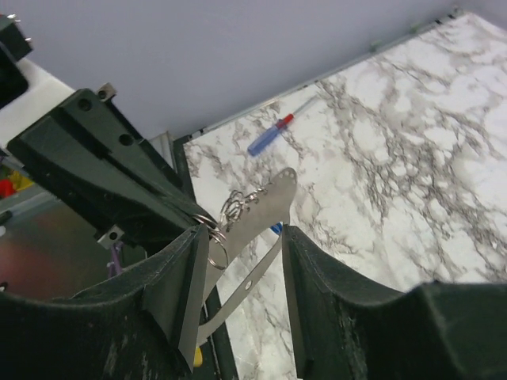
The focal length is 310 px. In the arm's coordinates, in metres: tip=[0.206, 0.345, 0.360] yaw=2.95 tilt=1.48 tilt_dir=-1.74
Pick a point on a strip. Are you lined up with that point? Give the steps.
Strip: at (257, 214)
Spot straight below the gripper: (320, 344)
Gap right in the image ≈ -0.005 m
Gap up in the image ≈ 0.035 m
Image right, in the arm's axes = (cos(yaw), sin(yaw)) = (cos(2.95), sin(2.95)) = (-0.982, 0.190)
Image up, in the arm's axes = (-sin(yaw), cos(yaw)) = (-0.190, -0.982)
Move = gap right × image right + gap up × image up = -0.005 × (-0.982, 0.190) + 0.035 × (-0.190, -0.982) = (-0.002, -0.035) m
New position = tip + move = (0.206, 0.345) + (-0.002, -0.035) = (0.204, 0.310) m
Distance to move = √((-0.002)² + (-0.035)²) = 0.035 m
Lined up (within 0.02 m)? 0.035 ≥ 0.02, so no
